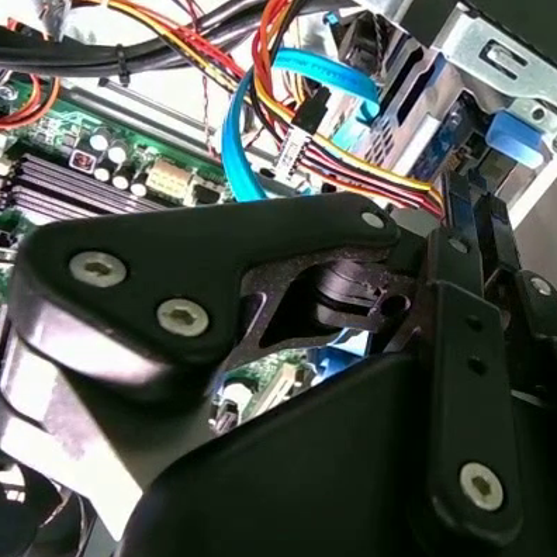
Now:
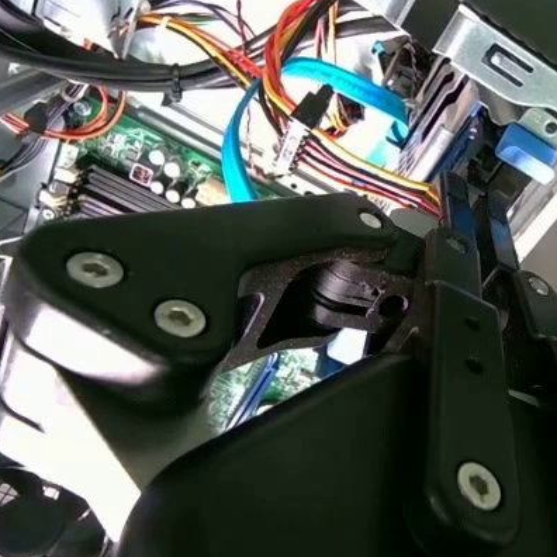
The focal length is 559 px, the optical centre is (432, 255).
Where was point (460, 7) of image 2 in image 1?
[458, 4]
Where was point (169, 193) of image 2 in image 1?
[116, 179]
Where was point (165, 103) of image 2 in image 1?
[102, 83]
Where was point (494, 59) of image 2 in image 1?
[490, 54]
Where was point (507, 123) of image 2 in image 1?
[495, 111]
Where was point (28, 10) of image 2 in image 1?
out of view
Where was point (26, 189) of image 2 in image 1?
out of view
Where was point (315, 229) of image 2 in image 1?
on the gripper
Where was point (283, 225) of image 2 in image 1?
on the gripper
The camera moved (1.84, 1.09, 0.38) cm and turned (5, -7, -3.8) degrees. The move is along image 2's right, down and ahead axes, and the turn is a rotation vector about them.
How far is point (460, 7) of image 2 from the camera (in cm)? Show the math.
Same point in image 1: (458, 4)
Lens distortion: small
Without the rotation = (458, 4) rotated by (-5, 7, 3.8) degrees = (540, 62)
Parallax in x = 540 - 460 = 80 px
Pixels from centre = 540 - 432 = 108 px
Depth = (focal length * move right - pixels from centre * move ahead) / parallax = (559 * 1.84 - 108 * 0.38) / 80 = (1028.56 - 41.04) / 80 = 987.52 / 80 = 12.3 cm
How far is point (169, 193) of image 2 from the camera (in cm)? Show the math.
Same point in image 1: (116, 179)
Lens distortion: small
Without the rotation = (116, 179) rotated by (-5, 7, 3.8) degrees = (207, 214)
Parallax in x = 207 - 169 = 38 px
Pixels from centre = 207 - 432 = -225 px
Depth = (focal length * move right - pixels from centre * move ahead) / parallax = (559 * 1.84 - (-225) * 0.38) / 38 = (1028.56 - (-85.5)) / 38 = 1114.06 / 38 = 29.3 cm
